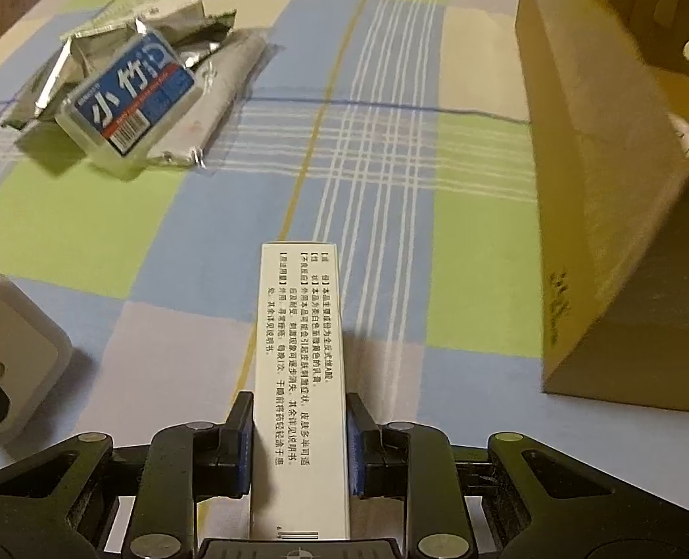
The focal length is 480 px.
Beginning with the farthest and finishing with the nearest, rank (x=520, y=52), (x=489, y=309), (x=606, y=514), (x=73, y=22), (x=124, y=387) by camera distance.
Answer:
(x=73, y=22) → (x=520, y=52) → (x=489, y=309) → (x=124, y=387) → (x=606, y=514)

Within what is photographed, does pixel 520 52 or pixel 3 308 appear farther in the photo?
pixel 520 52

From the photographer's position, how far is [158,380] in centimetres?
20.7

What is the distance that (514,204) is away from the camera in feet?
0.88

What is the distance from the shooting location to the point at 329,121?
308 mm

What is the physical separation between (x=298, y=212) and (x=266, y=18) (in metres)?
0.24

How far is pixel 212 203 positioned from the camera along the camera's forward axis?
269 millimetres

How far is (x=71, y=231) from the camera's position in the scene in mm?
260

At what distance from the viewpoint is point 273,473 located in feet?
0.37

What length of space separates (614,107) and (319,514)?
0.521 feet

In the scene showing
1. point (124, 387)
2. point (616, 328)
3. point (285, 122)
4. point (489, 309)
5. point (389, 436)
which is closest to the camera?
point (389, 436)

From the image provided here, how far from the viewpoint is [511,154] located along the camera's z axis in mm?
291

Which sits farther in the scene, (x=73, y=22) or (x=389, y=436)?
(x=73, y=22)

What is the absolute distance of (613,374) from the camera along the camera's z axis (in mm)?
176

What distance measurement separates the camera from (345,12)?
0.40m

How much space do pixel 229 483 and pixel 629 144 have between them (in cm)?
14.9

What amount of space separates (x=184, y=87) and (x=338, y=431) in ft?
0.86

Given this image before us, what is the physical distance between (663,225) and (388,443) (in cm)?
9.1

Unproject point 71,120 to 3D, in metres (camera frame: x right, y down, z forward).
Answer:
(-0.155, -0.093, 0.242)

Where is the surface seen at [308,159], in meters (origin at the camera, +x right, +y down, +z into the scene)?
(-0.021, -0.071, 0.287)

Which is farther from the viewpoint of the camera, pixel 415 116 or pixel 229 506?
pixel 415 116

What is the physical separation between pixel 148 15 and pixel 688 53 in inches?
19.70

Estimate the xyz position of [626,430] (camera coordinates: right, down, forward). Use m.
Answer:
(0.130, 0.067, 0.190)
